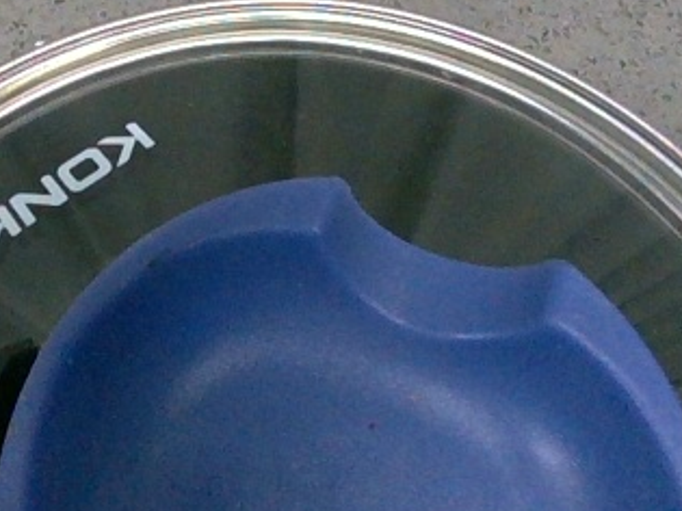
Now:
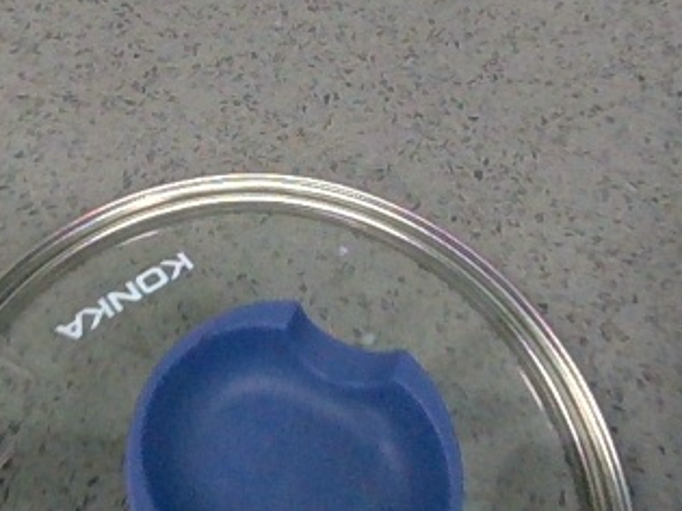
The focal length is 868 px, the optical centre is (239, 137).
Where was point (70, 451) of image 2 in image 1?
out of view
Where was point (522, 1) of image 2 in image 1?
out of view
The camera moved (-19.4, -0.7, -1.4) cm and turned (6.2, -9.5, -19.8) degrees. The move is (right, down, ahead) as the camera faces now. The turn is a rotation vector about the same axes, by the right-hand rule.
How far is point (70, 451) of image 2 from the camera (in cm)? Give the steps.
Match in image 1: out of view, so can't triangulate
Depth ≈ 20.1 cm
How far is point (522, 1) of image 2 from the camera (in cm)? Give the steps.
Match in image 1: out of view, so can't triangulate
Depth ≈ 29.4 cm
